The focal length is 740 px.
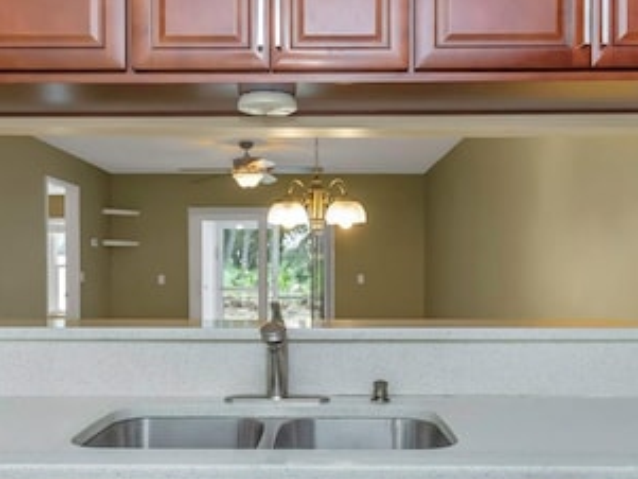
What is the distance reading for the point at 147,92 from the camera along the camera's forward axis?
1717 millimetres

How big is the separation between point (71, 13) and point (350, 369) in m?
1.07

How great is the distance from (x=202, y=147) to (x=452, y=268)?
8.27 ft

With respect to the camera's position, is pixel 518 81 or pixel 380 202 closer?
pixel 518 81

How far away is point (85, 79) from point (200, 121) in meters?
0.44

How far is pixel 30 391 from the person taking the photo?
1841mm

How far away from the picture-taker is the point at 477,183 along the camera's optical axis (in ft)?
18.5

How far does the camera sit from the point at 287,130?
1936mm

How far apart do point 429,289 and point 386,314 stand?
0.68 m

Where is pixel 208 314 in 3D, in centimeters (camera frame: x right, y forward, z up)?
(-134, 877, -91)

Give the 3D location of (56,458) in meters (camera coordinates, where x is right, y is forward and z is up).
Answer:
(-0.46, 1.24, -0.38)

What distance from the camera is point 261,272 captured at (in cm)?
879

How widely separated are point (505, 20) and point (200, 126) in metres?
0.80

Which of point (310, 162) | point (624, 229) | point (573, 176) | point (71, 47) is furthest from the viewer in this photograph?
point (310, 162)

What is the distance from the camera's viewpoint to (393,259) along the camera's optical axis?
875 centimetres

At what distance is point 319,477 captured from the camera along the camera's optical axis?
1.24 meters

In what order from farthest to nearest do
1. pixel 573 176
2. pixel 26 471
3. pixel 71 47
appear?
pixel 573 176 > pixel 71 47 > pixel 26 471

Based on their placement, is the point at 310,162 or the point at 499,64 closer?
the point at 499,64

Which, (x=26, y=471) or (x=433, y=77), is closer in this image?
(x=26, y=471)

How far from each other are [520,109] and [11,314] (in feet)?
12.6

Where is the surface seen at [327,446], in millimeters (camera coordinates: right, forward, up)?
(19, 1801, -511)

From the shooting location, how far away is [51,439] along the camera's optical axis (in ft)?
4.56

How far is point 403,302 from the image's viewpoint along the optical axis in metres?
8.76
